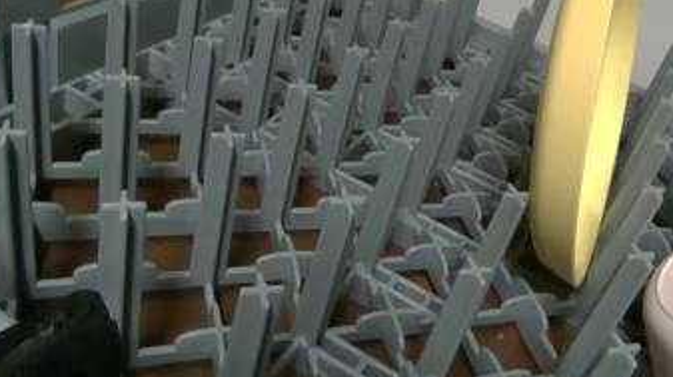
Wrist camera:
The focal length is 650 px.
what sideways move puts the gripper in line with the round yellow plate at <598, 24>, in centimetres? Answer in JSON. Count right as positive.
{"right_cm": 7.6}
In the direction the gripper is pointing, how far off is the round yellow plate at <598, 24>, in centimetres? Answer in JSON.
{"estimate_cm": 16.1}
